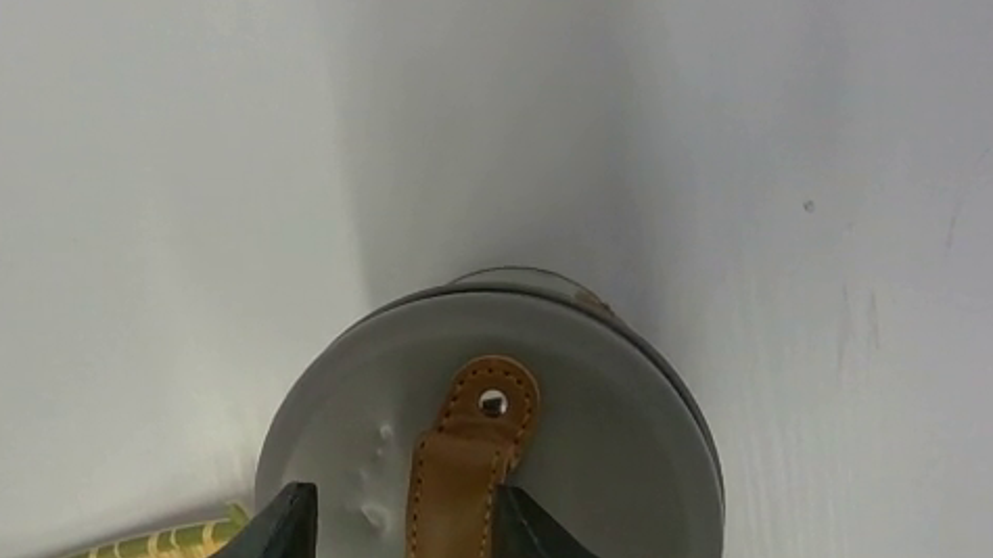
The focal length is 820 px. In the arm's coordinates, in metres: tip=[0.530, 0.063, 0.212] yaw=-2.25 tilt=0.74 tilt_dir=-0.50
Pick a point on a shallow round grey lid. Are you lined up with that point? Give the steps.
Shallow round grey lid: at (619, 465)
Going straight down, the gripper lands at: (415, 481)
Error right in the picture ~ 0.040 m
Error up in the picture ~ 0.003 m
Picture right, in the arm's axes = (cos(yaw), sin(yaw)) = (cos(-2.25), sin(-2.25)) = (-0.628, -0.778)
Picture up, in the arm's axes = (-sin(yaw), cos(yaw)) = (0.778, -0.628)
Move = error right * picture right + error up * picture up = 0.040 * (-0.628, -0.778) + 0.003 * (0.778, -0.628) = (-0.023, -0.033) m
New position = tip + move = (0.530, 0.063) + (-0.023, -0.033) = (0.507, 0.030) m
Length of the move = sqrt((-0.023)**2 + (-0.033)**2) = 0.040 m
Lined up (within 0.02 m)? 0.040 >= 0.02, so no
